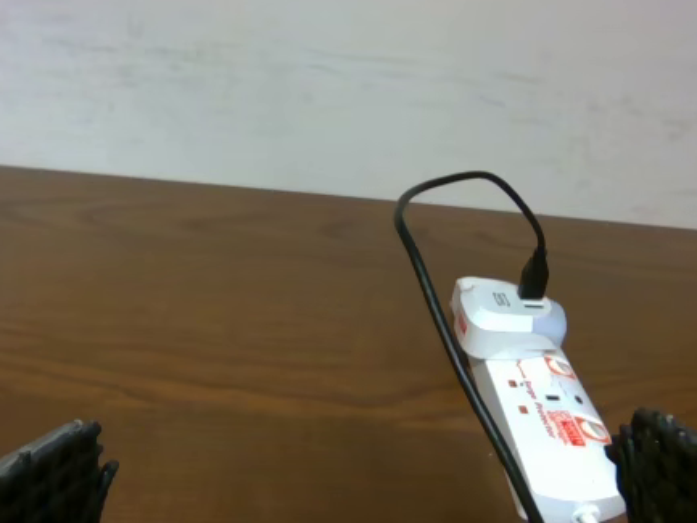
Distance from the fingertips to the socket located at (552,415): 10.0 inches.
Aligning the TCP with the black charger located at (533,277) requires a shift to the right.
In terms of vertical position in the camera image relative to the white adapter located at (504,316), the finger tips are further down.
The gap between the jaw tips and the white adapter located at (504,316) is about 10.6 inches.
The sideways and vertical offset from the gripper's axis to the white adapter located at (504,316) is 4.0 inches to the right and 3.8 inches down.
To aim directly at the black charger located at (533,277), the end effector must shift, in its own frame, down.
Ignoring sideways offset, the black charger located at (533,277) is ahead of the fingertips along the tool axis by 9.9 inches.
